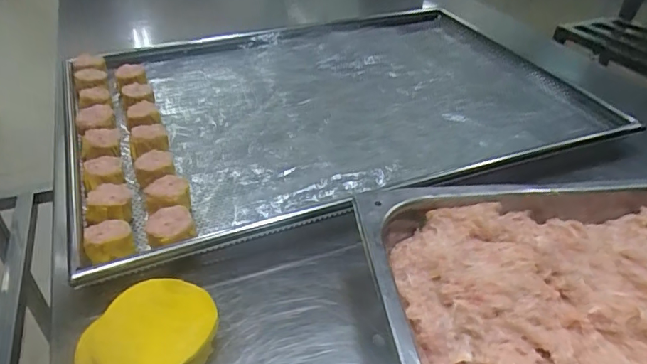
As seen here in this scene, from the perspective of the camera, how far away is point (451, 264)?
1.078 feet

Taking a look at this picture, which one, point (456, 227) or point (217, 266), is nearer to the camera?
point (456, 227)

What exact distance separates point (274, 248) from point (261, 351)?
104mm

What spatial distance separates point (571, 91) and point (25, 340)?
124.4cm

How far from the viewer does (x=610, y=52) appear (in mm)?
1553

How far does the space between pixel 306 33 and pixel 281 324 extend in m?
0.533

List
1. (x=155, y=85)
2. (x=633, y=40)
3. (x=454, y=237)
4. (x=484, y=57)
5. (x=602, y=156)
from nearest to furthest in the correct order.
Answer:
(x=454, y=237) → (x=602, y=156) → (x=155, y=85) → (x=484, y=57) → (x=633, y=40)

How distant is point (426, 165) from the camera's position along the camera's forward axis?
0.507m

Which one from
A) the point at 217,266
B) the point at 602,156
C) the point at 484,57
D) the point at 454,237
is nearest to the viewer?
the point at 454,237

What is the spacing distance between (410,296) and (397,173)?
189 mm

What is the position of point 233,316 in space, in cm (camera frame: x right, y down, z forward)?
(-6.9, 10.3, 36.3)

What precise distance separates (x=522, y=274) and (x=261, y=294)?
0.197 m

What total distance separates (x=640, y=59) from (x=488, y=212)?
152.8 centimetres

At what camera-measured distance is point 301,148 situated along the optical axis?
53.5 cm

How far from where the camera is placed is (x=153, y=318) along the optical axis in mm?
330

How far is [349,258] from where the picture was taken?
1.388ft

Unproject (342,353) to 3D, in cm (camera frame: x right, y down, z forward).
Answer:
(1.4, 12.5, 34.2)

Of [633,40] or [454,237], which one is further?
[633,40]

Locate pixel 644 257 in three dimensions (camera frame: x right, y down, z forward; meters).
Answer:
(0.237, 0.056, 0.350)

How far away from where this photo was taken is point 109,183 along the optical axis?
0.440 meters

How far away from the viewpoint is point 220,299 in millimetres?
372

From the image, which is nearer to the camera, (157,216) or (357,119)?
(157,216)

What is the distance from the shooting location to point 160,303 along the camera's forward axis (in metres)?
0.341
